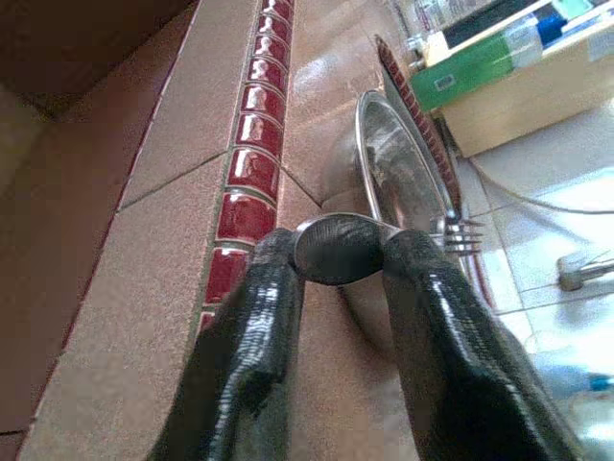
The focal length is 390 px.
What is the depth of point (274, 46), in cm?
20.4
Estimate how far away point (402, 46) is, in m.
0.666
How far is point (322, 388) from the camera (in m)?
0.129
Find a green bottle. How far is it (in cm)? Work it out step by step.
Position in the image: (481, 64)
Opposite edges: (470, 46), (488, 81)
Size in the image = sqrt((488 - 470)^2 + (81 - 46)^2) = 39 px
Real size ≈ 5.7 cm
Depth = focal length * real size / size in the image = 390 * 5.7 / 39 = 57.0 cm
